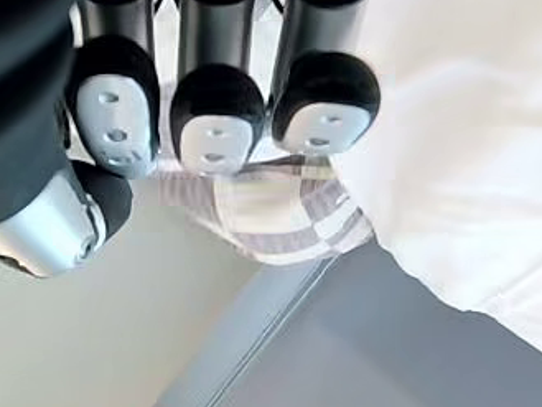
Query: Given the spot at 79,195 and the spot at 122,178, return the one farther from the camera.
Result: spot at 122,178
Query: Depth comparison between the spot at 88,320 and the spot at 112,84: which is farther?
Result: spot at 88,320
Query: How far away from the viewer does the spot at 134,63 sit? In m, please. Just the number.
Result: 0.116
